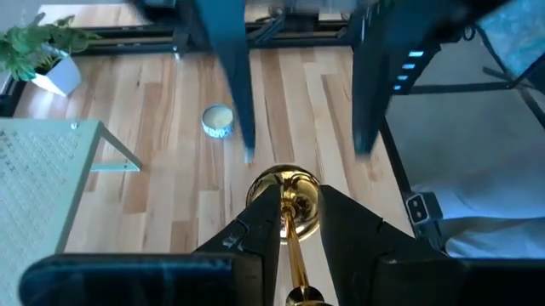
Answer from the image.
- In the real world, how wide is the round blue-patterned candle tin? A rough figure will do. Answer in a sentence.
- I'd say 0.06 metres.
